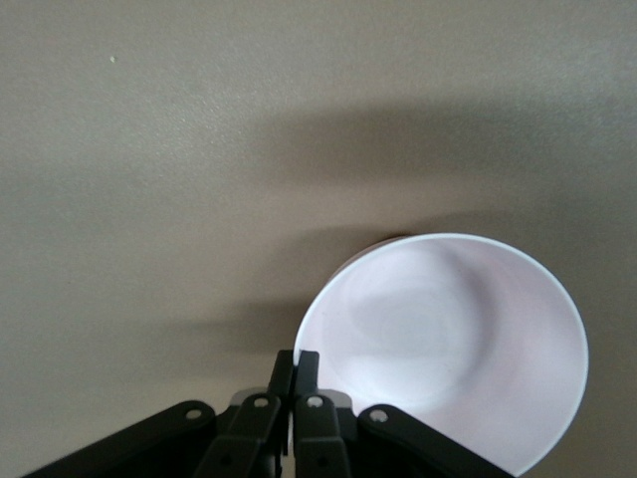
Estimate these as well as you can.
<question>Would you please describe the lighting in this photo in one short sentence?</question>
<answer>The lighting is fairly dim and uneven, with soft shadows falling across the surface.</answer>
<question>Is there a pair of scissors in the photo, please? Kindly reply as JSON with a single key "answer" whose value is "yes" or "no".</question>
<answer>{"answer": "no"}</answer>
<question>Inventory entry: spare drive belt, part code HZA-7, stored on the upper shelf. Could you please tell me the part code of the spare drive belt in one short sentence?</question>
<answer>The part code of the spare drive belt is HZA-7.</answer>
<question>Verify: the bowl at pixel (449, 338) has smaller depth from the camera than the surface at (474, 26).</question>
<answer>no</answer>
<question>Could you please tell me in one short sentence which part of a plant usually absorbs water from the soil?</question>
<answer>A plant usually absorbs water from the soil through its roots.</answer>
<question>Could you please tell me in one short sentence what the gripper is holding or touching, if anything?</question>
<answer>The gripper's fingertips appear to be at the rim of a pale, round, bowl-like container.</answer>
